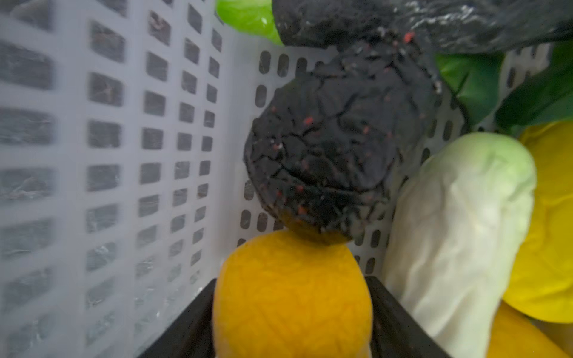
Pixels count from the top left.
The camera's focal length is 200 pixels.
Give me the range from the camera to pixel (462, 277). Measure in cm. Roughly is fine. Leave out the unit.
8
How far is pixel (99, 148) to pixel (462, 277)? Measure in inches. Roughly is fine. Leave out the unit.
5
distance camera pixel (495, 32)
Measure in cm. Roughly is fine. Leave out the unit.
7
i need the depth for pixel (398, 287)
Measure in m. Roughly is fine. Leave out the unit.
0.09
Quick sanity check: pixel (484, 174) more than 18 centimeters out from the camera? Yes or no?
no
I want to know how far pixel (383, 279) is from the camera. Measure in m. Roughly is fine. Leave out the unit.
0.10
